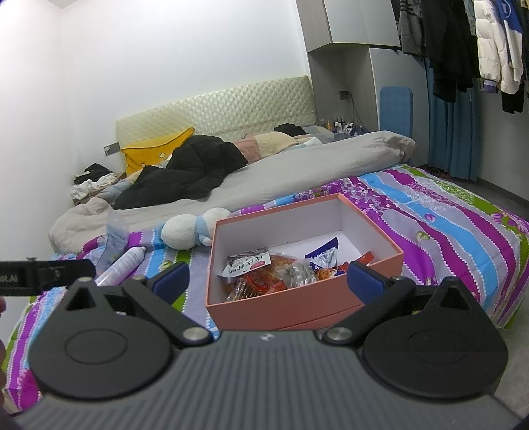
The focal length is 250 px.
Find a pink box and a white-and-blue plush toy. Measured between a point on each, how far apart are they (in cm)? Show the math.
Pink box: at (296, 229), depth ≈ 66.5 cm
White-and-blue plush toy: at (182, 232), depth ≈ 68.6 cm
Difference across the image ≈ 32.8 cm
Depth difference = 68.6 − 66.5 = 2.1 cm
Total distance = √(difference across the image² + depth difference²) = √(32.8² + 2.1²) = 32.9 cm
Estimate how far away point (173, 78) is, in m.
1.874
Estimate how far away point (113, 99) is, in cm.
179.9
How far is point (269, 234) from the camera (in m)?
0.659
